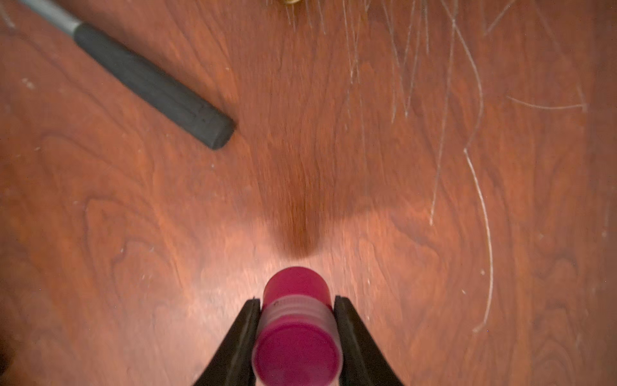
**Question:** Depth to point (558, 345), please.
**Answer:** about 14.9 cm

**Question:** Tell me how far into the scene point (391, 281) sits, measured from the camera.
**Answer:** about 13.7 cm

**Question:** What's the depth to point (212, 350)?
**Answer:** about 14.5 cm

**Question:** How far away does point (143, 306) sit from the point where this was shot?
**Answer:** about 13.8 cm

**Question:** Do you think point (342, 366) or point (317, 173) is closer to the camera?
**Answer:** point (342, 366)

**Question:** Check whether the distance from the camera to point (338, 252) exceeds 7 cm.
**Answer:** yep

